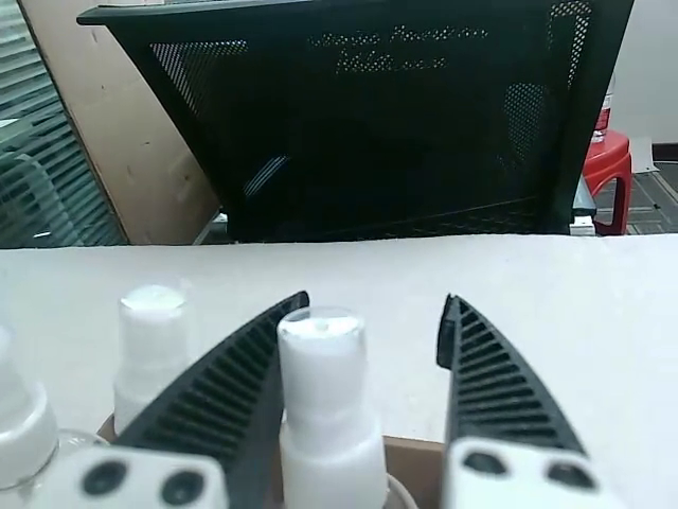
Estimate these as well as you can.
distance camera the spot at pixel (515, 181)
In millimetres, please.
Maybe 494 mm.
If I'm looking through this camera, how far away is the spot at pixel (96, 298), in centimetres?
Estimated at 40.8 cm.
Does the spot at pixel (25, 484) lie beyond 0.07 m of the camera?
yes
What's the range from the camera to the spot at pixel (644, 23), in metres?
Close to 1.610 m.
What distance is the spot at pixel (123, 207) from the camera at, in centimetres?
Maybe 106.5 cm.
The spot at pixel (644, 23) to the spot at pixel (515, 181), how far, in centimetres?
I get 156.2 cm.
